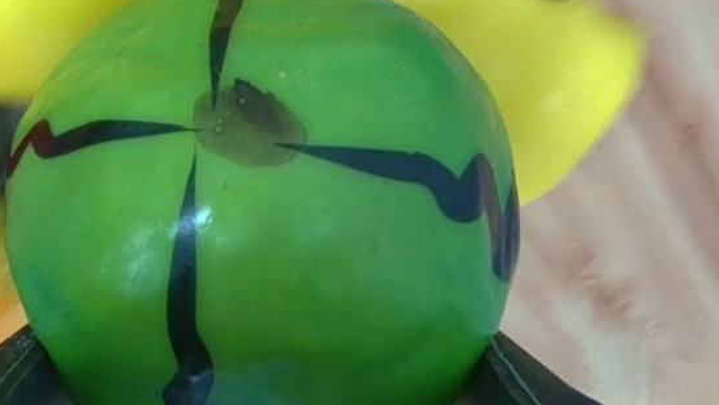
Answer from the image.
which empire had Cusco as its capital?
Cusco was the capital of the Inca Empire.

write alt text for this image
Close-up of a shiny green toy-like fruit with dark painted stripes, with yellow shapes behind it.

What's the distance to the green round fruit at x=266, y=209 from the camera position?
About 9.8cm.

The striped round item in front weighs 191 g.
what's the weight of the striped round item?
191 g

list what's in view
A round green fruit with dark stripes, smooth yellow objects behind it, dark gripper parts at the bottom edge and a pinkish-brown streaked surface.

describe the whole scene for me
A glossy green round fruit, probably artificial, fills most of the frame, with dark stripes spreading out from a brownish patch near its top. Smooth yellow objects sit behind it, and a pinkish-brown streaked surface shows on the right. Dark gripper parts are visible at the bottom corners.

